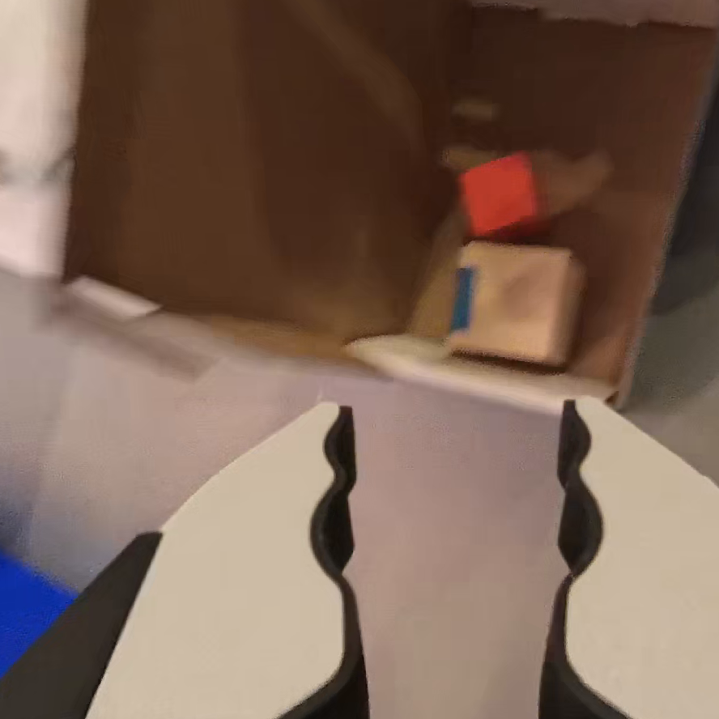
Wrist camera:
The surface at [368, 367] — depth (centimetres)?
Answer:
23.0 cm.
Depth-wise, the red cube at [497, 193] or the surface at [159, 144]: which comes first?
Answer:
The surface at [159, 144].
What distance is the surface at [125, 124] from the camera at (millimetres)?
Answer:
Roughly 172 mm from the viewpoint.
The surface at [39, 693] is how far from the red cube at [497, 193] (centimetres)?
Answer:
It comes to 22.7 cm.
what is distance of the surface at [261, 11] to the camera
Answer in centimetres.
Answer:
19.8 cm or so.
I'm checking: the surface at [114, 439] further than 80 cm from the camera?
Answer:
No
